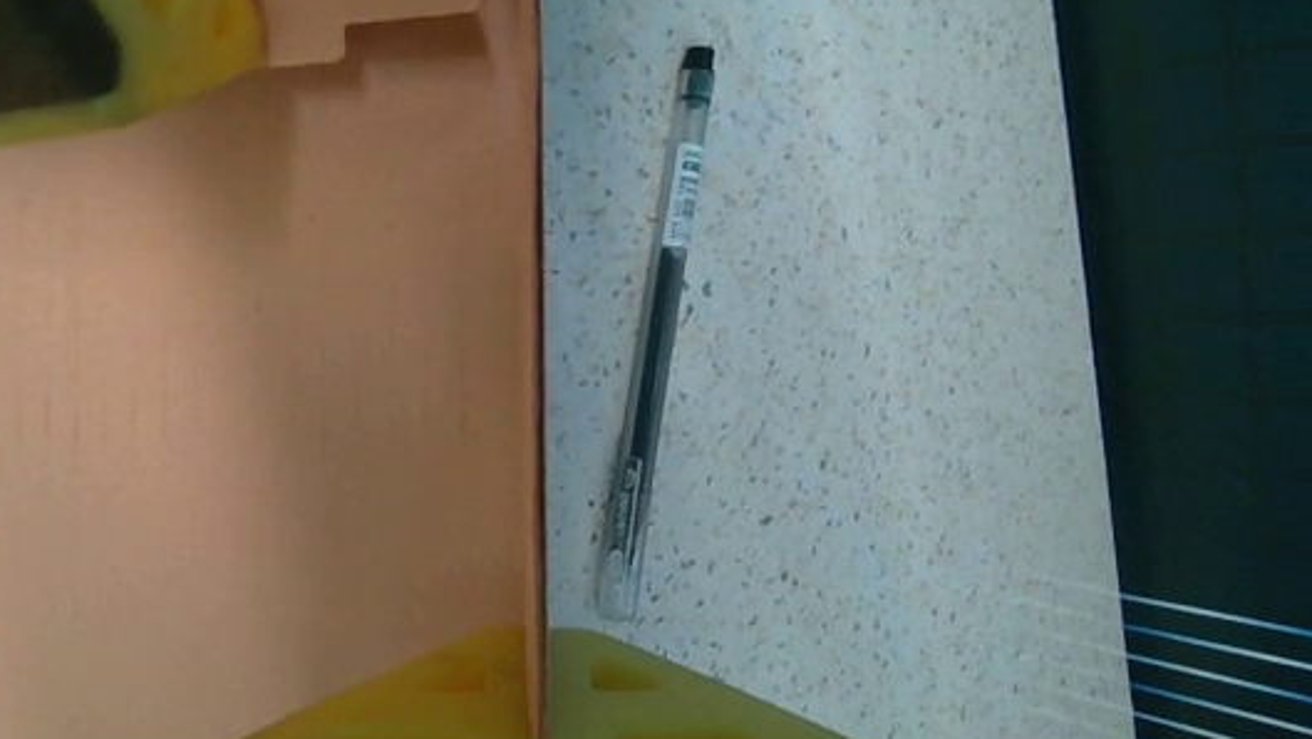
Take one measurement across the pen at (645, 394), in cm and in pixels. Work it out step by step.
Physical size ≈ 14.2 cm
Endpoints: (612, 619), (697, 47)
Size in pixels = √((697 − 612)² + (619 − 47)²) = 578 px
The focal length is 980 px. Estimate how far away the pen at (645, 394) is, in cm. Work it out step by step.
Depth = focal length × physical size ÷ size in pixels = 980 × 14.2 ÷ 578 = 24.1 cm
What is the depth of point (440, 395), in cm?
13.1
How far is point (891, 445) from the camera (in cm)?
32.6
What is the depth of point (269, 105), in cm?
12.8
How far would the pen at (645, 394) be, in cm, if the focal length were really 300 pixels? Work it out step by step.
Depth = focal length × physical size ÷ size in pixels = 300 × 14.2 ÷ 578 = 7.4 cm
